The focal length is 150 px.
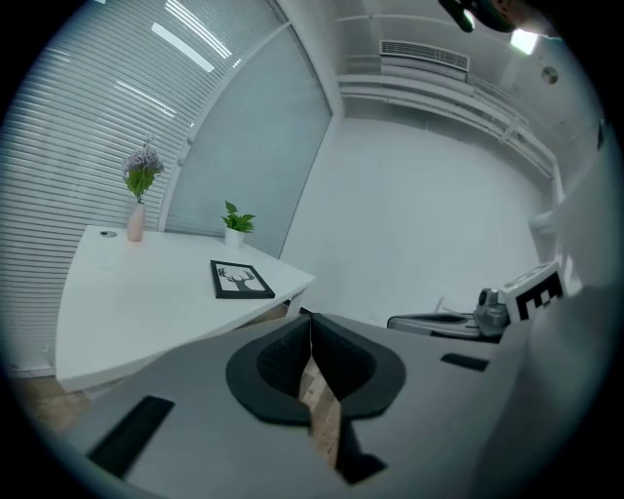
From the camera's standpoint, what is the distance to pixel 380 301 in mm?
1336

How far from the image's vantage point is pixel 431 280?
3.900 ft

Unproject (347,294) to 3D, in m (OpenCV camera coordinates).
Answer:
(0.372, 0.484, 1.439)

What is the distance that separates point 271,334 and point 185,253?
51.3 cm

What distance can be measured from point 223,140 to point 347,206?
120.4cm

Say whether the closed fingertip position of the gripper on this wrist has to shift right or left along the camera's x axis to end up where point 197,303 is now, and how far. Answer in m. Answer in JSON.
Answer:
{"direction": "left", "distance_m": 0.226}

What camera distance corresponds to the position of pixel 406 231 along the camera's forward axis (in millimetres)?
1283

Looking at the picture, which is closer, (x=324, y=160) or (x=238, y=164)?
(x=238, y=164)

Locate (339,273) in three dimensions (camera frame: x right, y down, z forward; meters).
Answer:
(0.291, 0.263, 1.465)

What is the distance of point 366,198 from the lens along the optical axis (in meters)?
1.410

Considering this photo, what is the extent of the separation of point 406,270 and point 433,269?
0.287m

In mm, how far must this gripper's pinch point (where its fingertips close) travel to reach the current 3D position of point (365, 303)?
1473

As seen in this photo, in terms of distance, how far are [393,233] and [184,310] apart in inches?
60.56

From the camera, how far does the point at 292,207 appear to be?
55.48 inches

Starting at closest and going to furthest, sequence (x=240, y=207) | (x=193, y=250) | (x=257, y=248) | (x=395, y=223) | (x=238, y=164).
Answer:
(x=193, y=250) → (x=238, y=164) → (x=240, y=207) → (x=257, y=248) → (x=395, y=223)

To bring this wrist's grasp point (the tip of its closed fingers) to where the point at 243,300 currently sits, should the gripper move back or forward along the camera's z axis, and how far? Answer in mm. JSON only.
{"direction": "forward", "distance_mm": 201}

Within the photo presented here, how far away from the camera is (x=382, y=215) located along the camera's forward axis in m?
1.357

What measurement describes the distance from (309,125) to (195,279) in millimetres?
1480

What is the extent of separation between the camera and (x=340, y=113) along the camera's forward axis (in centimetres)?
146.3

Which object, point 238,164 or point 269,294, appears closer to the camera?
point 269,294

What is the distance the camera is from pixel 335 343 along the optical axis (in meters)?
0.078

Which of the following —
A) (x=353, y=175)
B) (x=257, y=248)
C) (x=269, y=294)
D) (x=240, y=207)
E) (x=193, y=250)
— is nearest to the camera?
(x=269, y=294)

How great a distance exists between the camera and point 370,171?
1.407 metres

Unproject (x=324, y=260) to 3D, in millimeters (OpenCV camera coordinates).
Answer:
(135, 136, 1509)

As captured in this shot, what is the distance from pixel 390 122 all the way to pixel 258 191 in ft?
5.961

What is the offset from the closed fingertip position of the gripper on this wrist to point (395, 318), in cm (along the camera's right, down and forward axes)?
(8.7, 2.7, 3.4)

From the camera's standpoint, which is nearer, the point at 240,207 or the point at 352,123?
the point at 240,207
